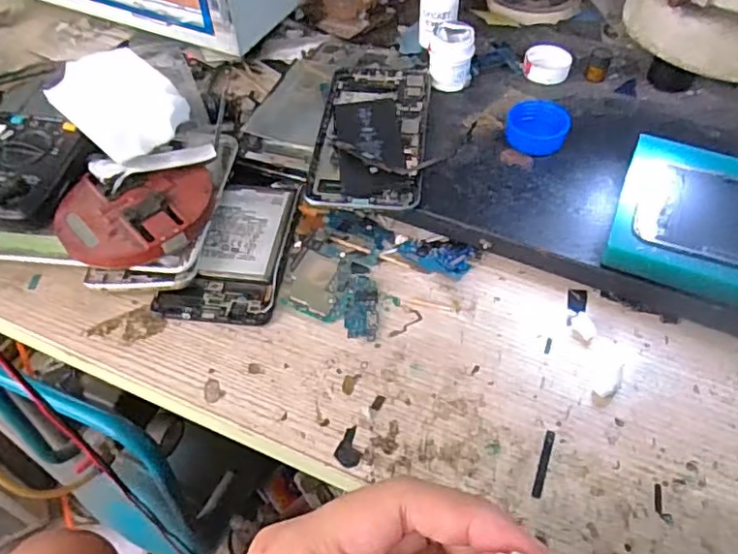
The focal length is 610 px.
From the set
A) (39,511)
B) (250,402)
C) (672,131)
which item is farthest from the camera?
(39,511)

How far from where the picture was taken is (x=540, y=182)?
0.394 metres

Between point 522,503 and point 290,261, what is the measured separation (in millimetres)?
194

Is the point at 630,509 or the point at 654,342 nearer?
the point at 630,509

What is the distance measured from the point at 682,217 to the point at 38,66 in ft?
1.686

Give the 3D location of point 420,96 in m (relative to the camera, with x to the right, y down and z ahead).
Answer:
(0.038, -0.133, 0.448)

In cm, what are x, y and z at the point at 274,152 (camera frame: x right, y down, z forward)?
(-6.7, -8.9, 43.3)

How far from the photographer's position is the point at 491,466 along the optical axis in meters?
0.302

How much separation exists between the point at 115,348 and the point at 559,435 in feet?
0.824

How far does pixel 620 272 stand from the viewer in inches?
13.81

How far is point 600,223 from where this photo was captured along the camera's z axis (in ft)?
1.219

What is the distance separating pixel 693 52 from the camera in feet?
0.873

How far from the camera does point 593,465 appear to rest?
0.302 meters

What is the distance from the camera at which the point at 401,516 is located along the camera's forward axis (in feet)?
0.660

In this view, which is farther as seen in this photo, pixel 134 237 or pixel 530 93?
pixel 530 93

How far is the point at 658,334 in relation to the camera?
35.0cm

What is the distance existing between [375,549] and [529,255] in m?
0.217

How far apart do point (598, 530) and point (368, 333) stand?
0.154 meters

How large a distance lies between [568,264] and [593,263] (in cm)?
1.3

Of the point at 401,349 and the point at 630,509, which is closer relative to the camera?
the point at 630,509

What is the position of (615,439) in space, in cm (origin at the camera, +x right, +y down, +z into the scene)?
(12.6, 8.3, 31.0)

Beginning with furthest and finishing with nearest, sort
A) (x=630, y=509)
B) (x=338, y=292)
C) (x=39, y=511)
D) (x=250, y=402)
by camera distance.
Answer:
1. (x=39, y=511)
2. (x=338, y=292)
3. (x=250, y=402)
4. (x=630, y=509)

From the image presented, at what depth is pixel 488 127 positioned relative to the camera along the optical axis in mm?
427
